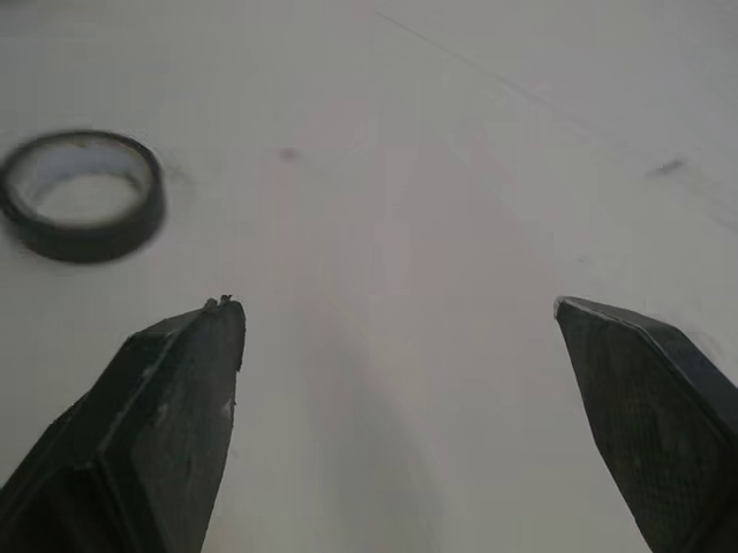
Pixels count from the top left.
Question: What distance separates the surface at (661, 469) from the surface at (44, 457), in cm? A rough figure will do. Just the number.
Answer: 8

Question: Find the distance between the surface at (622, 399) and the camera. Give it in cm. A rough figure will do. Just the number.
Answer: 7

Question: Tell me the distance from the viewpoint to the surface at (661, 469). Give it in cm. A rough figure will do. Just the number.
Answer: 6

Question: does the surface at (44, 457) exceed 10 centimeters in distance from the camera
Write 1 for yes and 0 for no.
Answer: 0

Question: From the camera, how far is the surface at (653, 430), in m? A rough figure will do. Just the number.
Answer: 0.07

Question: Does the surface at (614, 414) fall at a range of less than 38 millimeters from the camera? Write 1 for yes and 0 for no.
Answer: 0

